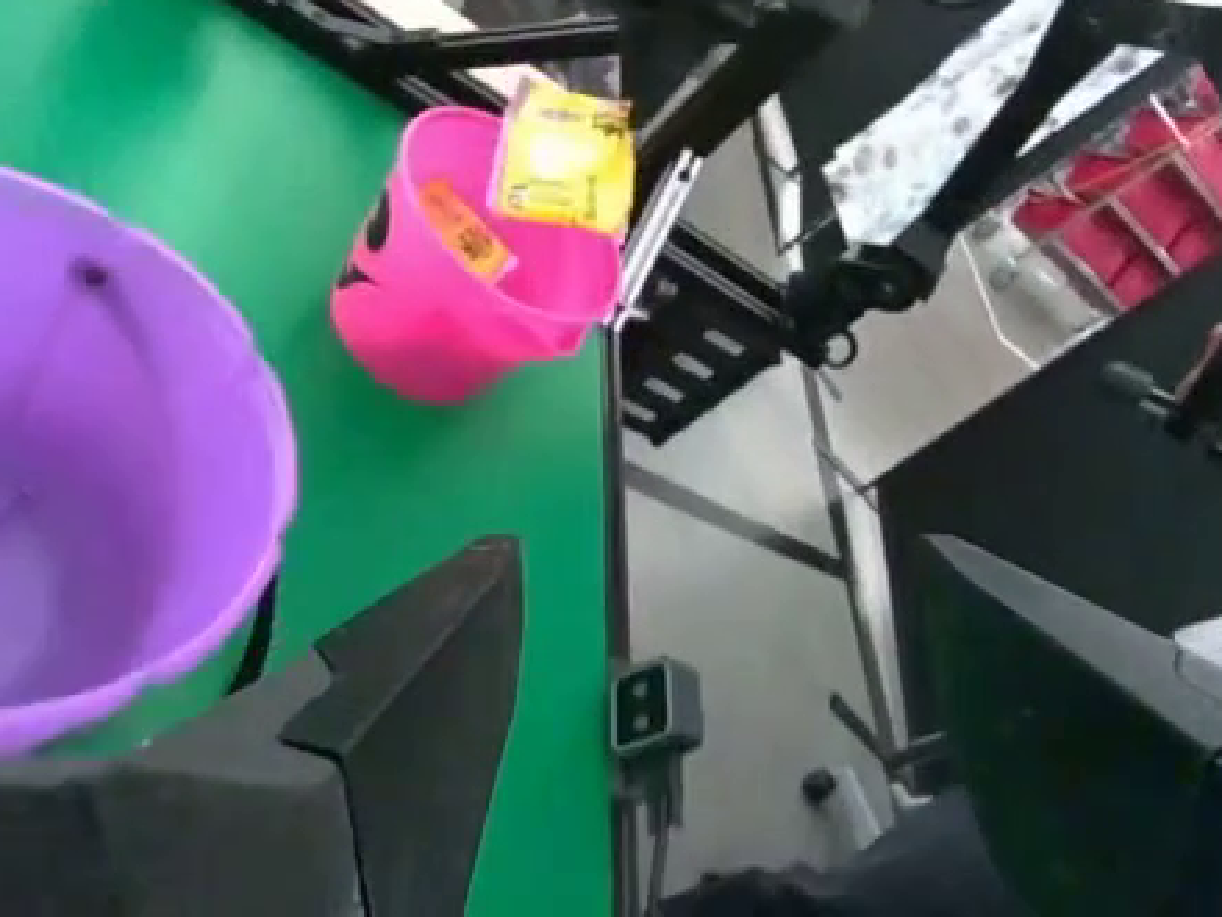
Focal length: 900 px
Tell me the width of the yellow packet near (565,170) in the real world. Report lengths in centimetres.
about 6.7cm
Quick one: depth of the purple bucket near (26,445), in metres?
about 0.352m
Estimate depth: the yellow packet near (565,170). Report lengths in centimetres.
about 45.0cm
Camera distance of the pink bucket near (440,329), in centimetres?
about 47.5cm
